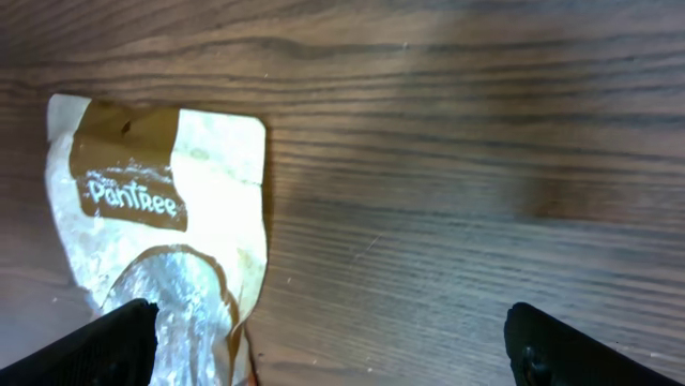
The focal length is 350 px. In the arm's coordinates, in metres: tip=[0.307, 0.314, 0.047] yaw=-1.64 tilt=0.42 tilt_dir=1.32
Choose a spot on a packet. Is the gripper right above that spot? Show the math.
Packet: at (155, 169)
Spot straight below the gripper: (392, 236)
Offset right in the image ≈ -0.114 m
Offset up in the image ≈ 0.018 m
Image right, in the arm's axes = (cos(yaw), sin(yaw)) = (cos(-1.64), sin(-1.64)) = (-0.069, -0.998)
Image up, in the arm's axes = (-sin(yaw), cos(yaw)) = (0.998, -0.069)
Move = offset right · image right + offset up · image up = -0.114 · (-0.069, -0.998) + 0.018 · (0.998, -0.069) = (0.026, 0.113) m
Target = tip + move = (0.307, 0.314) + (0.026, 0.113) = (0.333, 0.427) m
Length of the move = √(0.026² + 0.113²) = 0.116 m
Lined up (within 0.02 m)? 0.116 ≥ 0.02, so no
